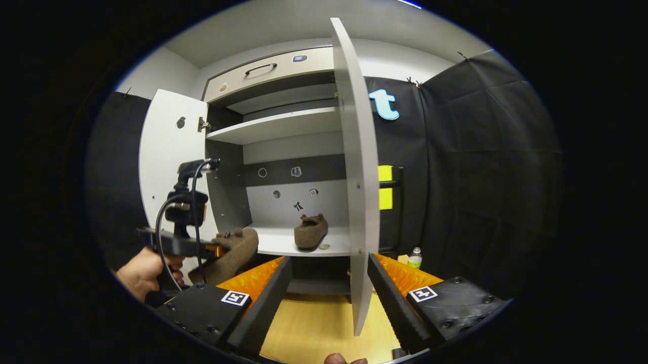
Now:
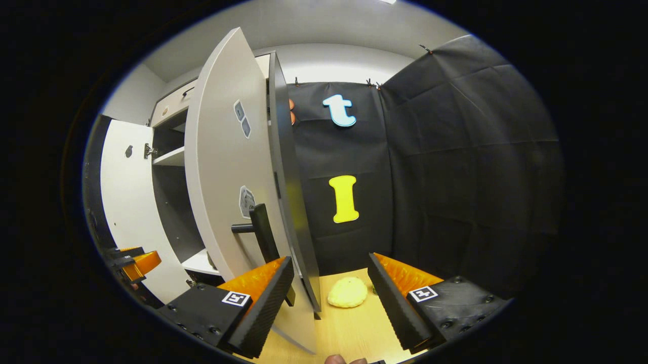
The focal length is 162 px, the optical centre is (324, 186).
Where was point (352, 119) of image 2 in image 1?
[396, 113]
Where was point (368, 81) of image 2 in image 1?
[409, 79]
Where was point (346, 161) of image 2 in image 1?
[387, 152]
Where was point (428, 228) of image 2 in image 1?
[456, 222]
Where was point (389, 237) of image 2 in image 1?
[420, 228]
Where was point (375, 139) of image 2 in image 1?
[415, 134]
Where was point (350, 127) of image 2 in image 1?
[394, 120]
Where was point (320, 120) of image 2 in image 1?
hidden
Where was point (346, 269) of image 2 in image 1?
hidden
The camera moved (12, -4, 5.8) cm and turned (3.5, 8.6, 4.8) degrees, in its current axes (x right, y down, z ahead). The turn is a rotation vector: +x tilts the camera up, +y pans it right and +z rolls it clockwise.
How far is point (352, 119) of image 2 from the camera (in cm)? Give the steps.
In image 1: (396, 113)
Lens distortion: too large to triangulate
Estimated depth: about 101.7 cm
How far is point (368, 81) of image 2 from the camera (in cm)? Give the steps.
In image 1: (409, 79)
Lens distortion: too large to triangulate
Estimated depth: about 106.4 cm
